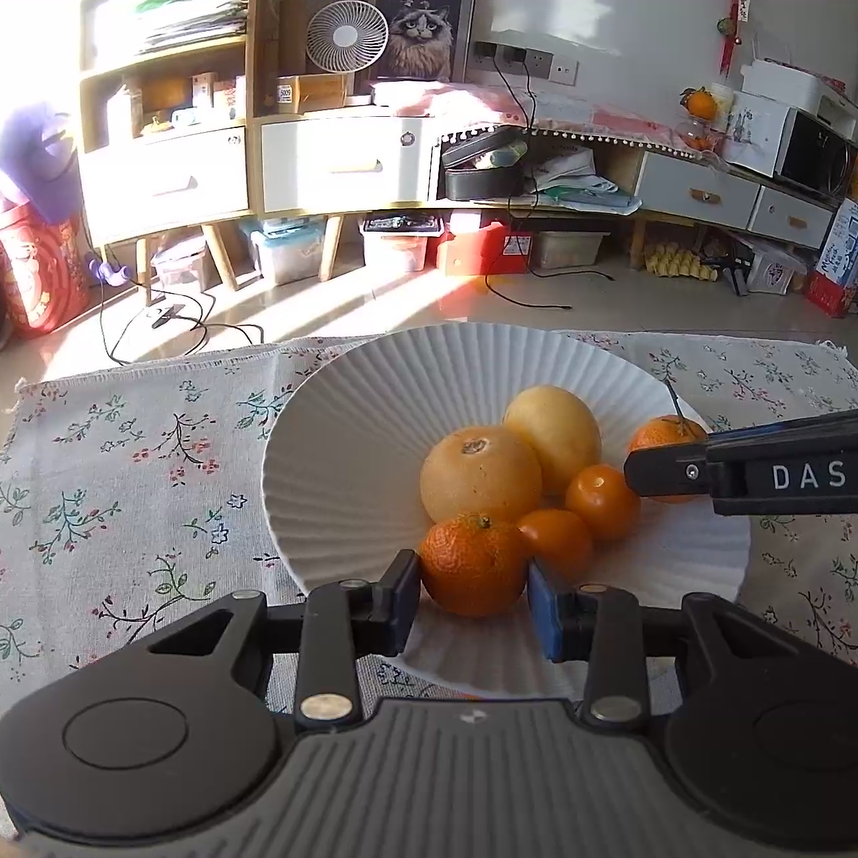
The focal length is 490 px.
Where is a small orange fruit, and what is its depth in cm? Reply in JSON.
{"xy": [475, 558], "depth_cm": 14.8}
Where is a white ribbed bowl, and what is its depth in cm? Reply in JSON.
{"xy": [350, 442], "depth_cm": 21.8}
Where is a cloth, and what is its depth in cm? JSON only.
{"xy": [119, 513], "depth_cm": 19.4}
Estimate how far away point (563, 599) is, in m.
0.104
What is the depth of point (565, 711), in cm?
6.0
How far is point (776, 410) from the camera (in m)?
0.334
